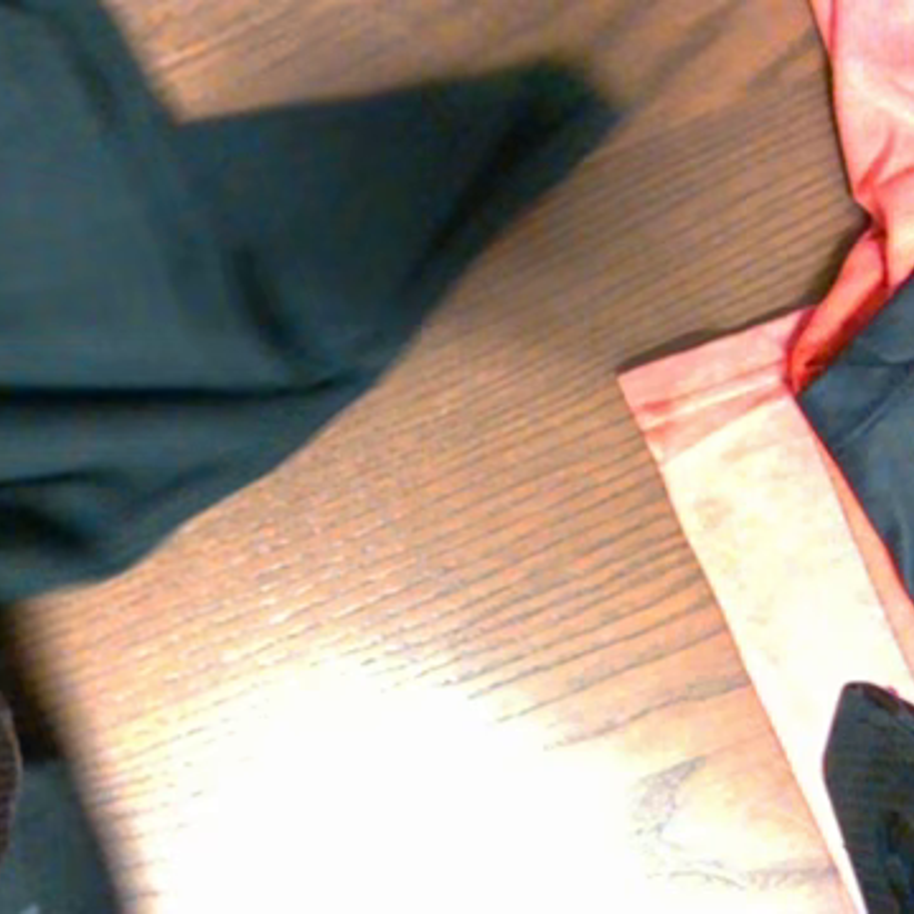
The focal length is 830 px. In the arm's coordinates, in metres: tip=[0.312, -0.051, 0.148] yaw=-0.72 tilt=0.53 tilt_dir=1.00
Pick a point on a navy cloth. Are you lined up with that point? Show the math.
Navy cloth: pixel (6, 305)
Spot straight below the gripper: (460, 617)
Offset right in the image: about -0.150 m
Offset up in the image: about 0.098 m
Image right, in the arm's axes = (cos(yaw), sin(yaw)) = (cos(-0.72), sin(-0.72)) = (0.752, -0.659)
Image up, in the arm's axes = (-sin(yaw), cos(yaw)) = (0.659, 0.752)
Move = offset right * image right + offset up * image up = -0.150 * (0.752, -0.659) + 0.098 * (0.659, 0.752) = (-0.048, 0.173) m
Goal = tip + move = (0.312, -0.051) + (-0.048, 0.173) = (0.264, 0.122) m
Distance to move = sqrt((-0.048)^2 + 0.173^2) = 0.180 m
Lined up (within 0.02 m)? 0.180 >= 0.02, so no
